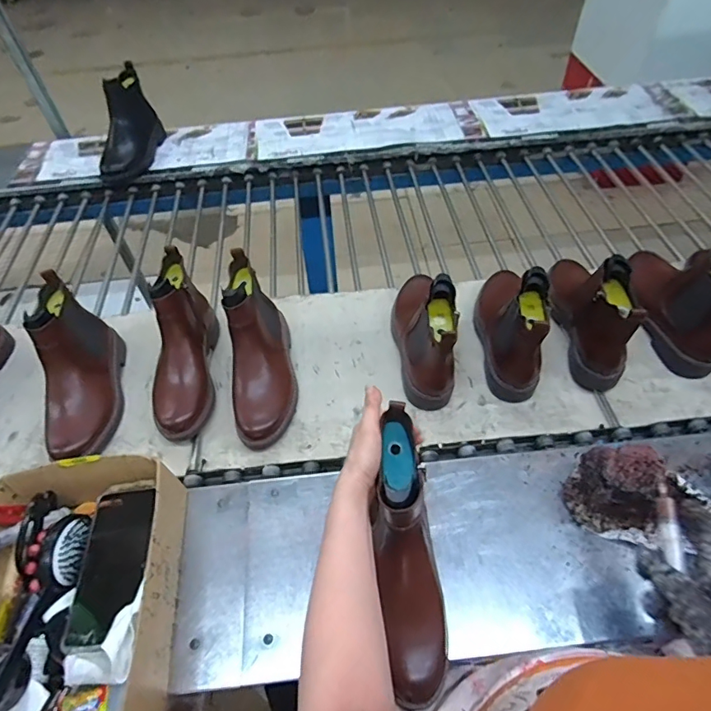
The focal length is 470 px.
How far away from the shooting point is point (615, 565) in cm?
55.9

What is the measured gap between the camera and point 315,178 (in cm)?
115.7

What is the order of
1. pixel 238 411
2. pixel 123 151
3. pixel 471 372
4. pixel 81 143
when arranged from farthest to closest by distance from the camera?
1. pixel 81 143
2. pixel 123 151
3. pixel 471 372
4. pixel 238 411

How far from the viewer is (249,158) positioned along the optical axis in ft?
3.829

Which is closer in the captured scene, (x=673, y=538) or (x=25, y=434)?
(x=673, y=538)

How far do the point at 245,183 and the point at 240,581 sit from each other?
90.7 cm

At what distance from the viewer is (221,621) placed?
21.38 inches

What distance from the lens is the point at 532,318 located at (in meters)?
0.672

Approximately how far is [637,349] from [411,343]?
391mm

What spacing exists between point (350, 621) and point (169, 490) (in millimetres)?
305

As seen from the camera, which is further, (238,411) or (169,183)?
(169,183)

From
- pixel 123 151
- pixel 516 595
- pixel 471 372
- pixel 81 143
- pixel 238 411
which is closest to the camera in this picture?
pixel 516 595

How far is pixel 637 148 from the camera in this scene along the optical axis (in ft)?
3.818

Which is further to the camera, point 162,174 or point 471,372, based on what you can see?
point 162,174

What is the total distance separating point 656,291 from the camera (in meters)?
0.800

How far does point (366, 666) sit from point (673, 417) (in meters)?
0.600

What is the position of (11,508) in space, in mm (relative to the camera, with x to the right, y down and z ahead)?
(-401, 179, 548)

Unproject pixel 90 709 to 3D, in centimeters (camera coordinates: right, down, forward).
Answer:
(-26.4, 35.3, 46.9)

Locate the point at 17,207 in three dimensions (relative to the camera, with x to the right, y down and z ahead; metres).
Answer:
(-0.819, -0.358, 1.142)

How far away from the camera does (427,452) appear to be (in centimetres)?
68.4

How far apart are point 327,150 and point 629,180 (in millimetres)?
723

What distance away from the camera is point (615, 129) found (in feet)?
3.833

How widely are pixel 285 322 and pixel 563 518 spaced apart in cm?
51.9
